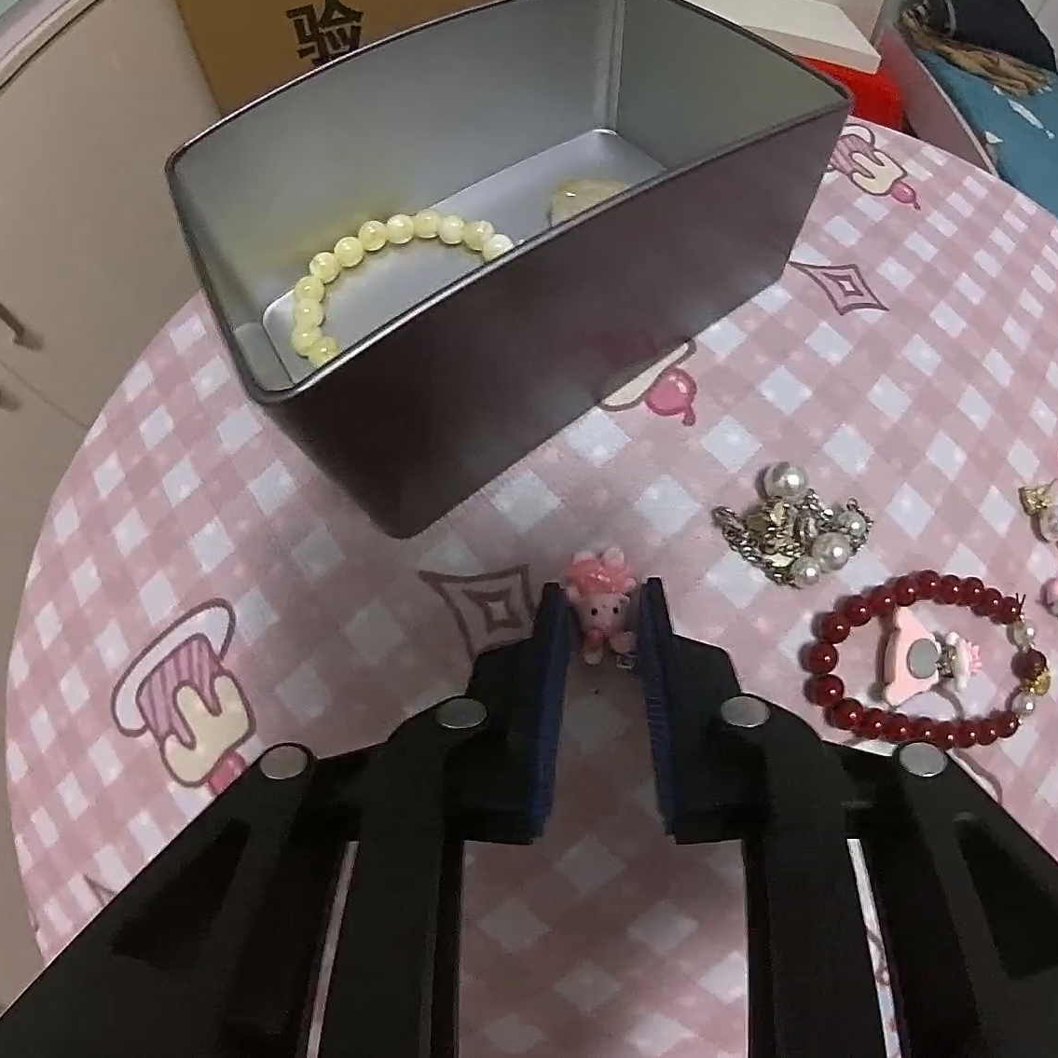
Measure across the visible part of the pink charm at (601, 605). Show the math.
Real size ≈ 2.4 cm
Edge pixels: (601, 555), (601, 659)
Size in pixels = 659 - 555 = 104 px
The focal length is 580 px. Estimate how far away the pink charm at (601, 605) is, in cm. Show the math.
Distance from the camera = focal length · real size / size in pixels = 580 · 2.4 / 104 = 13.4 cm
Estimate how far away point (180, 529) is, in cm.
12.9
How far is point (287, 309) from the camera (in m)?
0.155
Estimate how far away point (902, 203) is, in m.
0.190
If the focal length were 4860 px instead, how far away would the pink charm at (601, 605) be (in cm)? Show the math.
Distance from the camera = focal length · real size / size in pixels = 4860 · 2.4 / 104 = 112.2 cm
